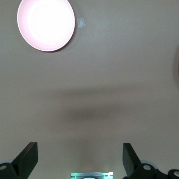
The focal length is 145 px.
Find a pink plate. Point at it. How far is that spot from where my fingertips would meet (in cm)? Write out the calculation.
Where the fingertips would meet: pixel (80, 145), depth: about 16.4 cm
Pink plate: pixel (46, 24), depth: about 51.0 cm
Ahead = object depth - fingertip depth = 51.0 - 16.4 = 34.6 cm
Right of the fingertips: about -14.4 cm
Down from the fingertips: about -29.9 cm
Straight-line distance = sqrt(ahead^2 + right^2 + down^2) = sqrt(34.6^2 + (-14.4)^2 + (-29.9)^2) = 47.9 cm
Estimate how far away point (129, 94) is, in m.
0.568
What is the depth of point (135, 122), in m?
0.594
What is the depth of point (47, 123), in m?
0.607
